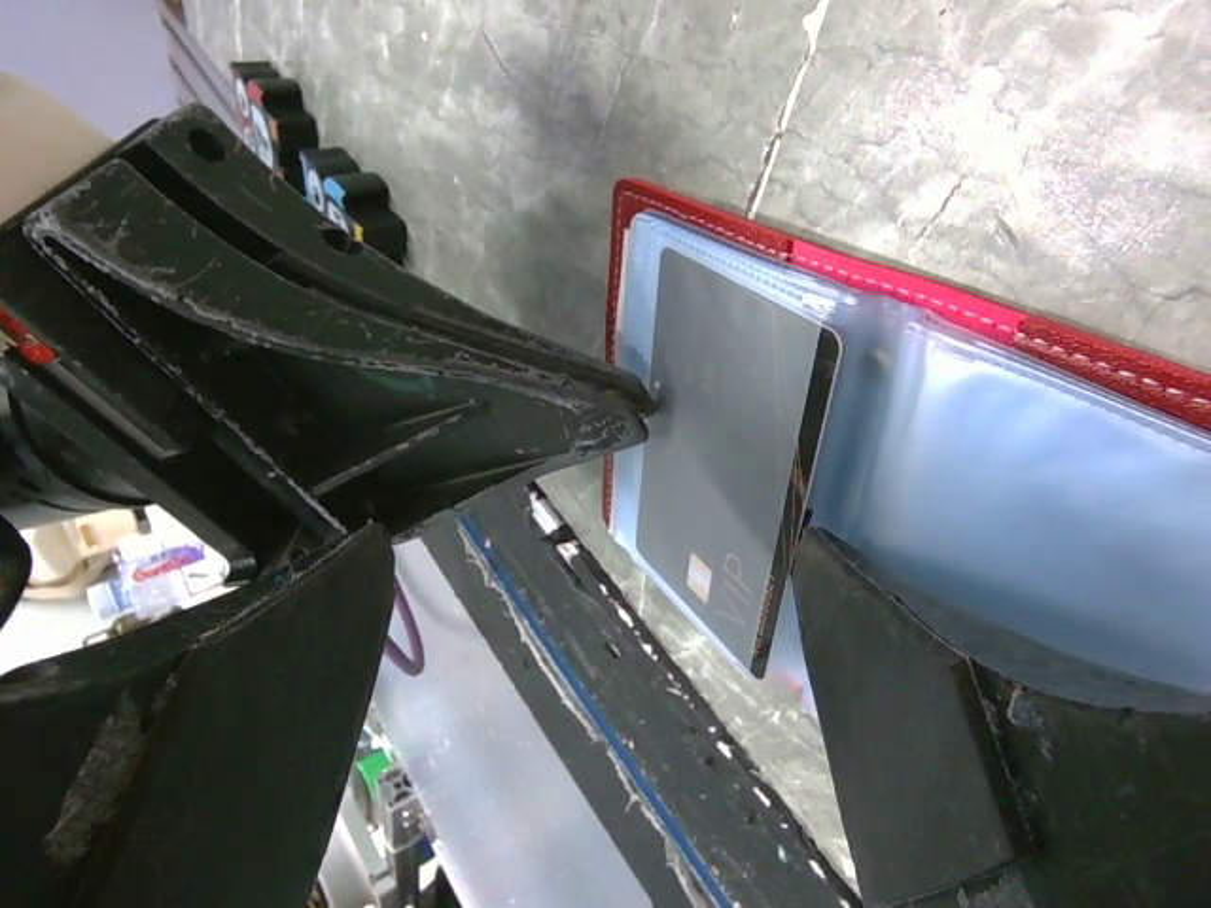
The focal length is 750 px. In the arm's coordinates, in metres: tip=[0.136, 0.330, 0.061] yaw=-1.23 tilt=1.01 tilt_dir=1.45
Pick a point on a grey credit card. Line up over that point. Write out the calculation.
Grey credit card: pixel (742, 367)
Spot straight below the gripper: (724, 491)
Gap right in the image: about 0.002 m
Gap up in the image: about 0.029 m
Image right, in the arm's axes = (cos(yaw), sin(yaw)) = (cos(-1.23), sin(-1.23)) = (0.334, -0.942)
Image up, in the arm's axes = (-sin(yaw), cos(yaw)) = (0.942, 0.334)
Move = gap right * image right + gap up * image up = 0.002 * (0.334, -0.942) + 0.029 * (0.942, 0.334) = (0.028, 0.008) m
Goal = tip + move = (0.136, 0.330) + (0.028, 0.008) = (0.164, 0.338) m
Distance to move = sqrt(0.028^2 + 0.008^2) = 0.029 m
Lined up already (within 0.02 m)? 0.029 >= 0.02, so no
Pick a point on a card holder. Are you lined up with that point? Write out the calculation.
Card holder: pixel (1015, 458)
Spot straight below the gripper: (724, 491)
Gap right in the image: about 0.057 m
Gap up in the image: about 0.031 m
Image right, in the arm's axes = (cos(yaw), sin(yaw)) = (cos(-1.23), sin(-1.23)) = (0.334, -0.942)
Image up, in the arm's axes = (-sin(yaw), cos(yaw)) = (0.942, 0.334)
Move = gap right * image right + gap up * image up = 0.057 * (0.334, -0.942) + 0.031 * (0.942, 0.334) = (0.048, -0.043) m
Goal = tip + move = (0.136, 0.330) + (0.048, -0.043) = (0.184, 0.287) m
Distance to move = sqrt(0.048^2 + (-0.043)^2) = 0.064 m
Lined up (within 0.02 m)? 0.064 >= 0.02, so no
